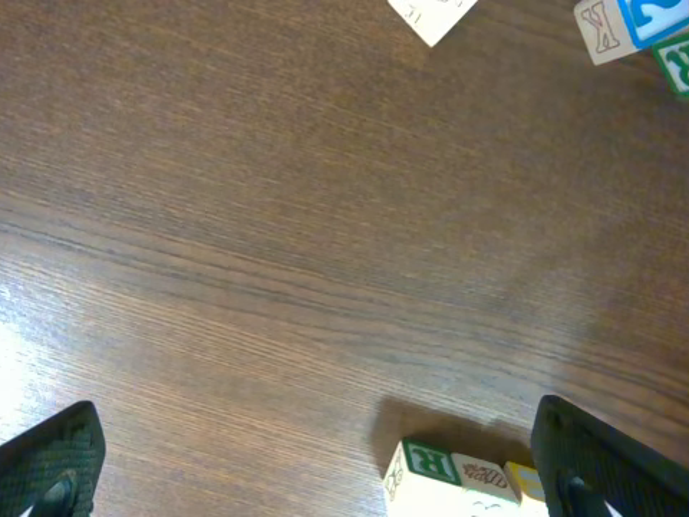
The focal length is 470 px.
Measured left/right from the fingertips, the green-edged block at (682,52) sits 0.158 m to the right.
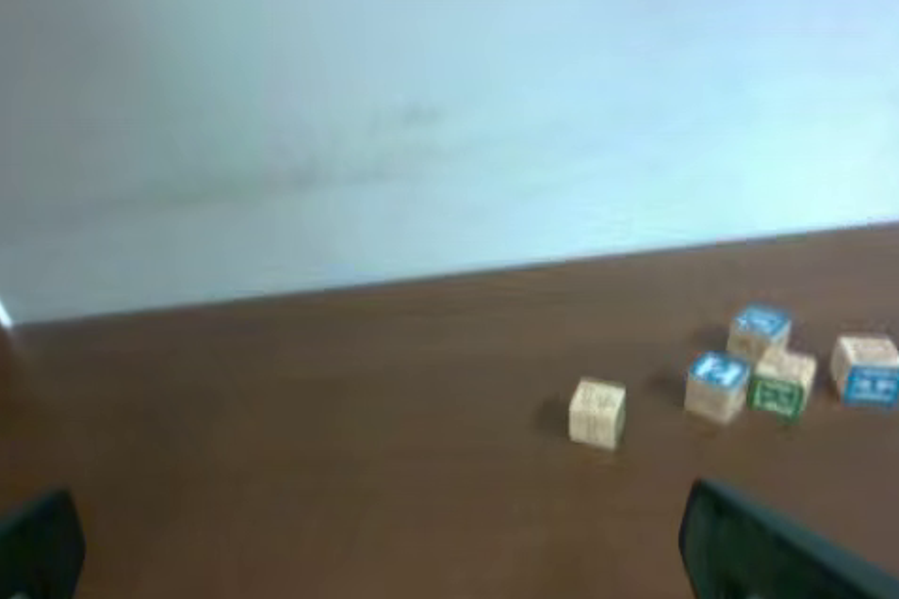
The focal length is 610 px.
Measured left/right from the fingertips, the green-edged block sits 0.261 m to the right.
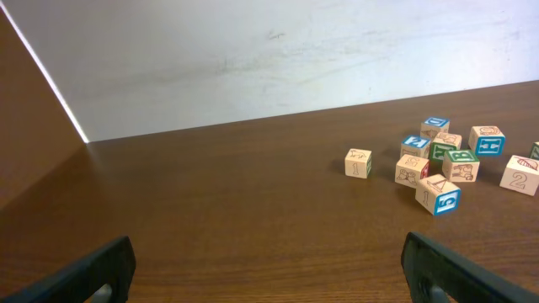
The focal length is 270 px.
Measured left/right from the fingertips, the block at (520,173) sits 0.283 m to the right.
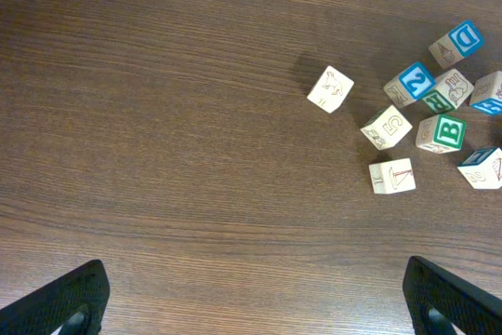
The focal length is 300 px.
Measured left/right from the fingertips, the block at (487,168) sits 0.228 m to the right.
